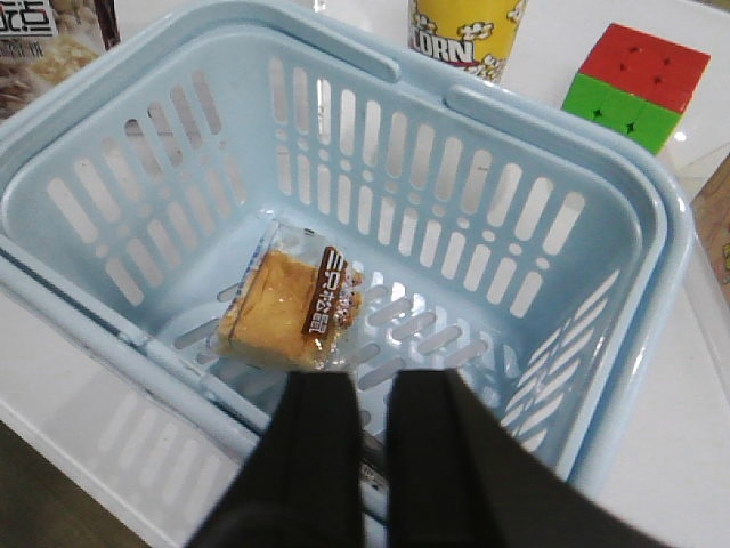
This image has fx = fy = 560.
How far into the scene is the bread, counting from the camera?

Approximately 38.1 cm.

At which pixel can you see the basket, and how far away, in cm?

(513, 127), 30.4 cm

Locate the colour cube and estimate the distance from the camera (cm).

(638, 83), 45.3 cm

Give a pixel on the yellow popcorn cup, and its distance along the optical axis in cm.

(462, 27), 45.5 cm

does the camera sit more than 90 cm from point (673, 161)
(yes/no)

No.

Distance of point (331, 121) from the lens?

Approximately 37.8 cm.

